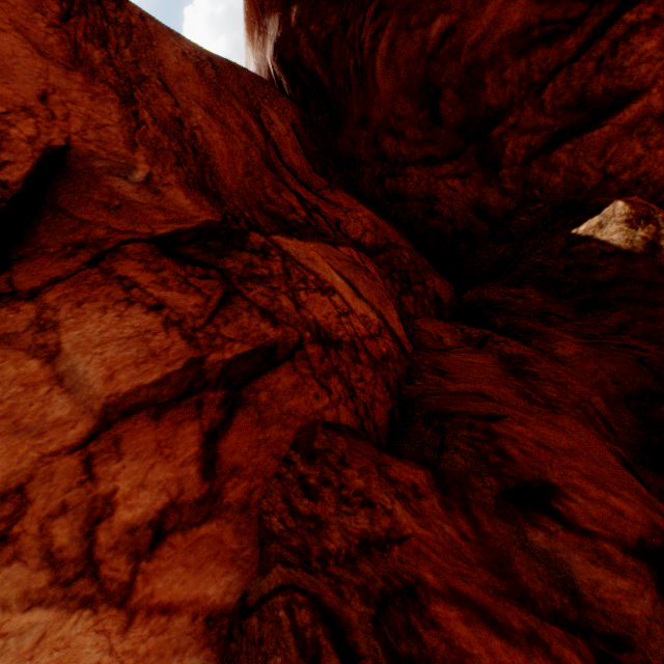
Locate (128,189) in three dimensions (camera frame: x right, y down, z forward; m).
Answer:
(-2.87, -2.01, 4.68)

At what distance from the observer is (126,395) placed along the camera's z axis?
2934 mm

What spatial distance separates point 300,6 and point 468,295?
30.4 feet

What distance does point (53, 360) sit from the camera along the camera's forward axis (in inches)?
117

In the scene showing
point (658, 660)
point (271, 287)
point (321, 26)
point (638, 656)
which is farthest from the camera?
point (321, 26)

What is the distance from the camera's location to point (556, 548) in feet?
8.11

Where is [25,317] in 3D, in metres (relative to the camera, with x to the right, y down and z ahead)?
(-2.92, -0.13, 3.16)

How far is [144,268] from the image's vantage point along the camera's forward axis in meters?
3.83

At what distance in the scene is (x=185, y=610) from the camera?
2303 millimetres

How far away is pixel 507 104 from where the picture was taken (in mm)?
7426

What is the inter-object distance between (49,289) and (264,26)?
37.2 feet

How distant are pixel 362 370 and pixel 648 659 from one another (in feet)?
10.5

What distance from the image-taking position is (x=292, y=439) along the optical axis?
3240mm

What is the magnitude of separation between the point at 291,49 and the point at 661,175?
32.4 feet

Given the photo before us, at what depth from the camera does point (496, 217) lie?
934 cm

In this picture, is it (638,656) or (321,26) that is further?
(321,26)

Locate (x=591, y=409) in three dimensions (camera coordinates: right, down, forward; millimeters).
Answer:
(3232, 961, 4129)

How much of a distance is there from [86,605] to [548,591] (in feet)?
10.2

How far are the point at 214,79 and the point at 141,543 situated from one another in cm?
922

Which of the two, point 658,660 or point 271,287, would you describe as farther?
point 271,287

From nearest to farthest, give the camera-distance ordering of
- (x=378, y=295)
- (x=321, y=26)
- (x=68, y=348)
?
(x=68, y=348), (x=378, y=295), (x=321, y=26)

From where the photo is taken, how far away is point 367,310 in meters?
5.36

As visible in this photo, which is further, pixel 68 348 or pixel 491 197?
pixel 491 197
